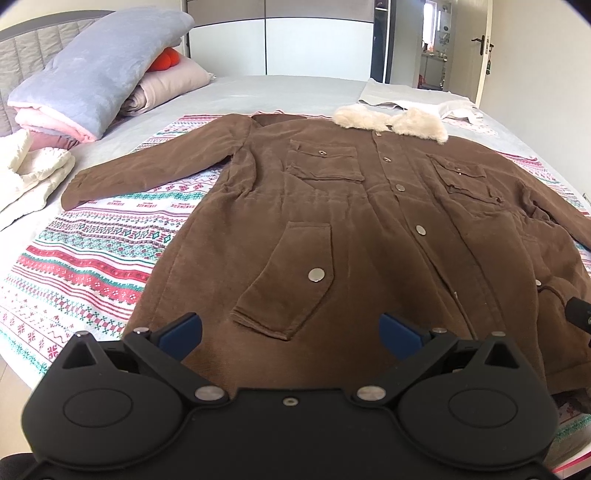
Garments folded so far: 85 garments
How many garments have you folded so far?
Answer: 85 garments
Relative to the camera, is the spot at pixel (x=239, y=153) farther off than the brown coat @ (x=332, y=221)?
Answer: yes
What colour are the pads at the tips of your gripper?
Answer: The pads at the tips of your gripper are blue.
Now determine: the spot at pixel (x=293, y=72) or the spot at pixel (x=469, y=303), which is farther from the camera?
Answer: spot at pixel (x=293, y=72)
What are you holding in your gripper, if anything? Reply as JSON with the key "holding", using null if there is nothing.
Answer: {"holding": null}
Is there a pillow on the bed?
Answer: Yes, there are pillows on the bed.
